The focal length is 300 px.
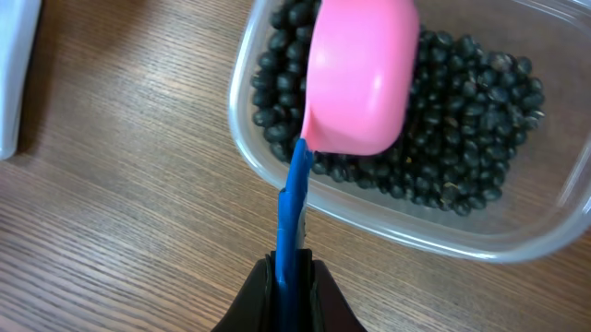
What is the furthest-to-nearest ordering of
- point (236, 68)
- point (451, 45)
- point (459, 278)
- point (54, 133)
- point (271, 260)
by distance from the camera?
point (54, 133) → point (459, 278) → point (451, 45) → point (236, 68) → point (271, 260)

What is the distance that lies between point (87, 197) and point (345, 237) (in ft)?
0.647

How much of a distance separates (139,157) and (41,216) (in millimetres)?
100

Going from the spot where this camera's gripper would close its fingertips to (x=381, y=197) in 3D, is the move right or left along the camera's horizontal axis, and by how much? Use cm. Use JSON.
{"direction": "right", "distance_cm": 4.8}

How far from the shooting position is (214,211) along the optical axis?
0.708 ft

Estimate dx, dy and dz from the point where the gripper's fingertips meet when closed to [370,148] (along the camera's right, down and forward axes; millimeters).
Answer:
(33, -42, 31)

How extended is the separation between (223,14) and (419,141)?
15.2cm

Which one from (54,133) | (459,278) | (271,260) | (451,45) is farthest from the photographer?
(54,133)

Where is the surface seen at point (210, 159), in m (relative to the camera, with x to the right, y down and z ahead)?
(-0.058, -0.005, 0.213)

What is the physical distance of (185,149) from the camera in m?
0.214

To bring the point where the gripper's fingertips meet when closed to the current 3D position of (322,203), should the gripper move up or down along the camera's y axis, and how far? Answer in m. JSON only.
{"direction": "up", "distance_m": 0.018}

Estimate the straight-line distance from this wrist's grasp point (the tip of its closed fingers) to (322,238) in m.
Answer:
0.116

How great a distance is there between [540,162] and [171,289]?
0.881ft

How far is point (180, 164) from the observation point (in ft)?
0.708

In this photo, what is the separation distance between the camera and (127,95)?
0.216m

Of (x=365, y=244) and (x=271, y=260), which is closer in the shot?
(x=271, y=260)

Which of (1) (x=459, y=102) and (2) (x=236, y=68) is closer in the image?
(2) (x=236, y=68)

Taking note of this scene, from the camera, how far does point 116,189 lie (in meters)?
0.224

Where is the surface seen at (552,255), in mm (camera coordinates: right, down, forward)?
(167, 58, 190)

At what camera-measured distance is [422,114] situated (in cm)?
17.1

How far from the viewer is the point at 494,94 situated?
158 mm

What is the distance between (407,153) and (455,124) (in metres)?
0.031

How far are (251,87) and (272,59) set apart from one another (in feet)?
0.052

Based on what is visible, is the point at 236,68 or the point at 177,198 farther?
the point at 177,198

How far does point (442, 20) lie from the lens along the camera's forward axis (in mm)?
185

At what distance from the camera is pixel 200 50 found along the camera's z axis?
0.206 m

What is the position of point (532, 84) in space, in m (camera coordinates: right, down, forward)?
(0.123, -0.042, 0.152)
